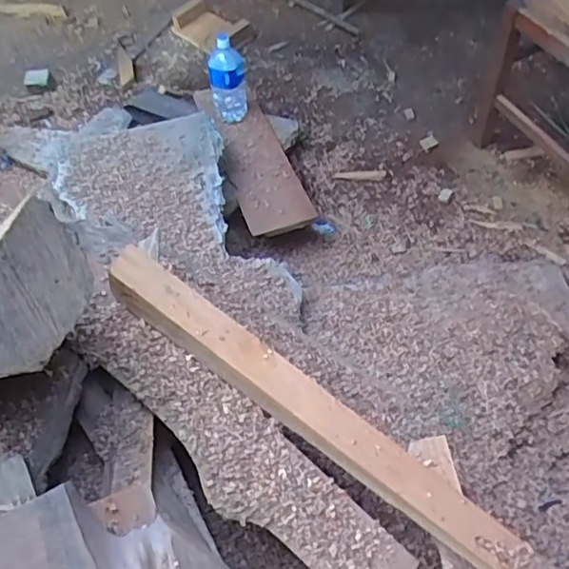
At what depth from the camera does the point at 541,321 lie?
1.205 m

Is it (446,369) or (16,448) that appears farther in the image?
(446,369)

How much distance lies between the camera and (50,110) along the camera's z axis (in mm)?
1728

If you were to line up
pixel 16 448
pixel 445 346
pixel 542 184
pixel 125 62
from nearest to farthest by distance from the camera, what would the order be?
pixel 16 448, pixel 445 346, pixel 542 184, pixel 125 62

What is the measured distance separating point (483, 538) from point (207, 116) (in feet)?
3.744

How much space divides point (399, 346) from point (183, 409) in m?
0.537

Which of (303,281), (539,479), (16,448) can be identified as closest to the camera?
(16,448)

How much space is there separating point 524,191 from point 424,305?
53.7cm

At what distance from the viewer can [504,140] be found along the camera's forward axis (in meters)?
1.631

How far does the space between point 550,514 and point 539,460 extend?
4.33 inches

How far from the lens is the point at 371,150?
163.5 centimetres

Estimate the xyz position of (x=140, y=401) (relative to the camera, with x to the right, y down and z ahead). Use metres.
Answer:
(-0.180, 0.145, 0.753)

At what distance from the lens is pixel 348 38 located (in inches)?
73.93

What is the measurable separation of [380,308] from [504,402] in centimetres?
29.1

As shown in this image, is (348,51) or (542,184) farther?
(348,51)

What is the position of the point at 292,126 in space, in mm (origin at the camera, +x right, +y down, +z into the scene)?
(21, -421, 1603)

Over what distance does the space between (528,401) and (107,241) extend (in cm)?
79.0

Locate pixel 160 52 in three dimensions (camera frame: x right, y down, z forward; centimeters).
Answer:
(-38.0, -71.0, 184.8)

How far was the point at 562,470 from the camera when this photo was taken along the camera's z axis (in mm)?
1082

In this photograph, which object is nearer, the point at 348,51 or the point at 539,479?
the point at 539,479

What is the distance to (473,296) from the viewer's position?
1265mm

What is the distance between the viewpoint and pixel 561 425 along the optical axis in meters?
1.103

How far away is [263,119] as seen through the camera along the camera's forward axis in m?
1.588
